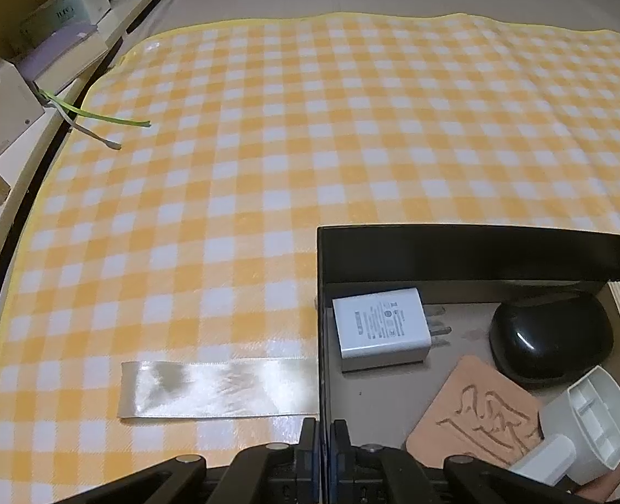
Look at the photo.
Identify the one closer to the camera: the spot at pixel 24,443 or the spot at pixel 26,69.
A) the spot at pixel 26,69 B) the spot at pixel 24,443
Answer: B
Tell me: the spot at pixel 580,272 or the spot at pixel 227,251, which is nearer the camera?
A) the spot at pixel 227,251 B) the spot at pixel 580,272
Answer: B
Would you say the spot at pixel 563,374 lies more than 8 centimeters from where the camera is?
A) Yes B) No
Answer: A
how far is the spot at pixel 105,432 from the spot at pixel 563,374 in real life
A) 38.2 centimeters B) 26.3 centimeters
Answer: B
For this image, is the camera closer to the spot at pixel 105,432 or not, when compared with the spot at pixel 186,91?
A) No B) Yes
Answer: B
